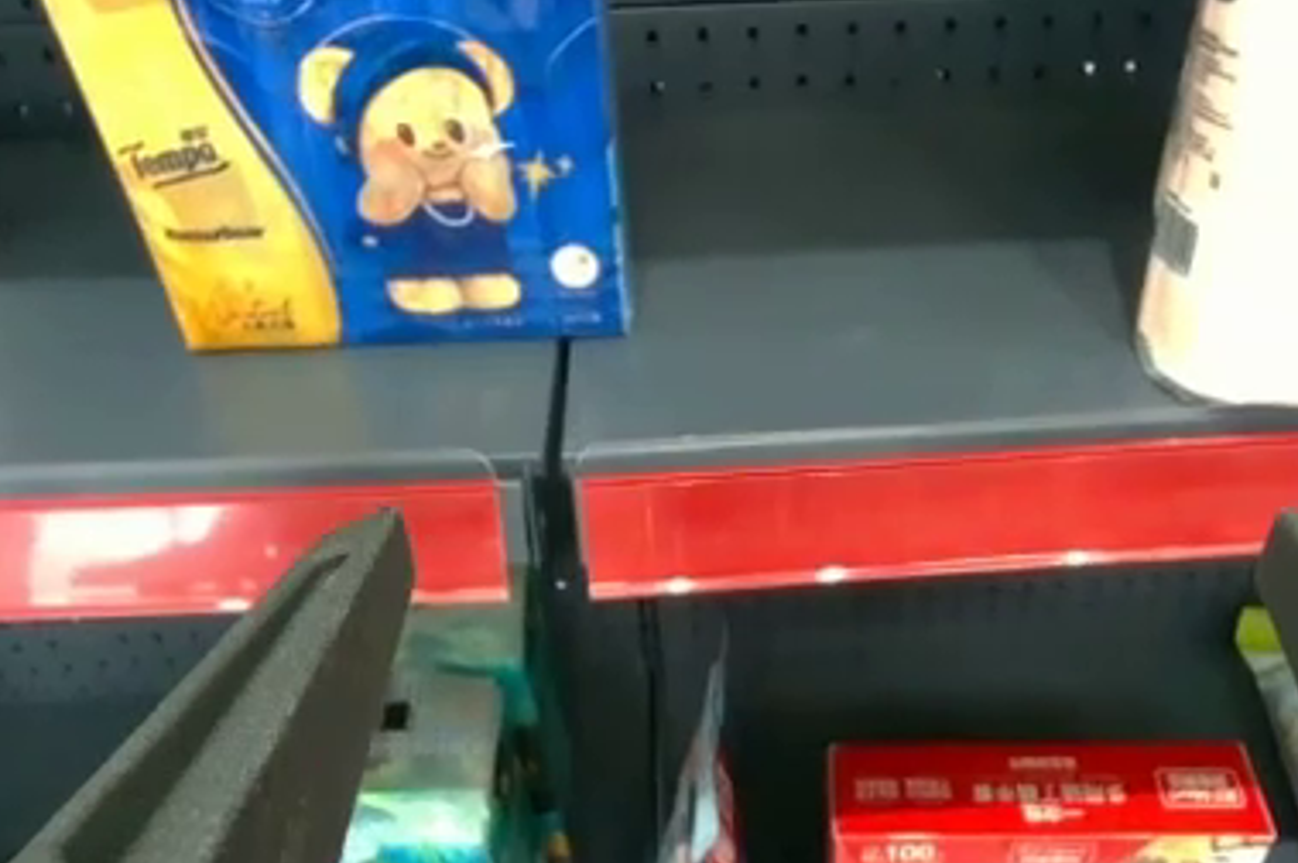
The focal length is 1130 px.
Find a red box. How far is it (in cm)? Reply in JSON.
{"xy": [1015, 847], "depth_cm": 60.1}
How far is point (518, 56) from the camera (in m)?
0.347
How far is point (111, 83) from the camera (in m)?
0.344
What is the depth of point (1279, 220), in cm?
34.0
